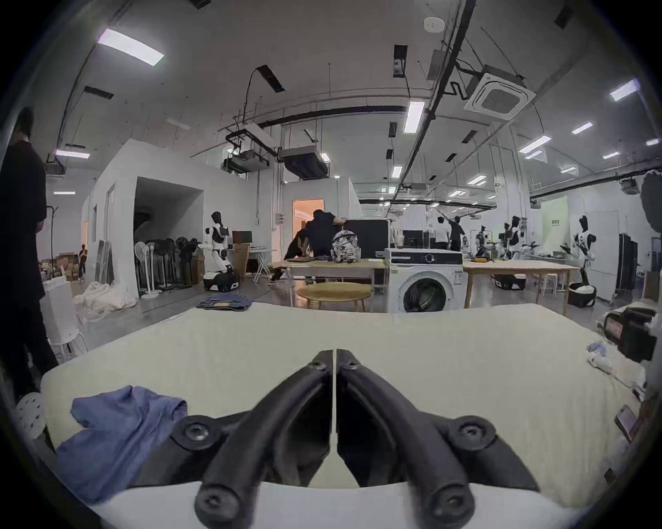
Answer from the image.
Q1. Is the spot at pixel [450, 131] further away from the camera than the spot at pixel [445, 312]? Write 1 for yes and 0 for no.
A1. 1

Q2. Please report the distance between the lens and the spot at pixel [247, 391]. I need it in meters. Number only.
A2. 0.38

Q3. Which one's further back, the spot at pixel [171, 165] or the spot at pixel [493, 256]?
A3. spot at pixel [493, 256]

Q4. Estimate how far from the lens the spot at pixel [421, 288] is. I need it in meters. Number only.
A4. 1.43

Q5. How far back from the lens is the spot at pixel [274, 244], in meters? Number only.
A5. 6.27

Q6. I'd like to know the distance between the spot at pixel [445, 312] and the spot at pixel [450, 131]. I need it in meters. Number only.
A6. 7.99

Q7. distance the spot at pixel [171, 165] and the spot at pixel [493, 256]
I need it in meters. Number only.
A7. 9.37

